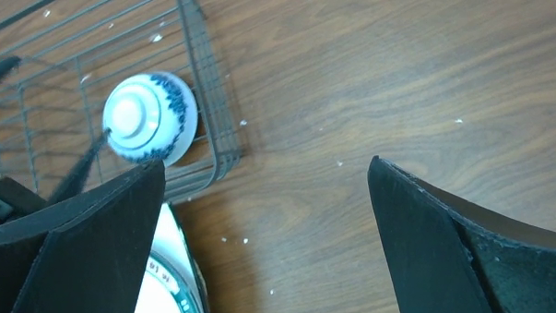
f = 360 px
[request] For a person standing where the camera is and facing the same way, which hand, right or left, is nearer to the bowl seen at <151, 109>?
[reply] left
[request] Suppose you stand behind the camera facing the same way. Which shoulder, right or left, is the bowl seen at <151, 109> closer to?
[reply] left
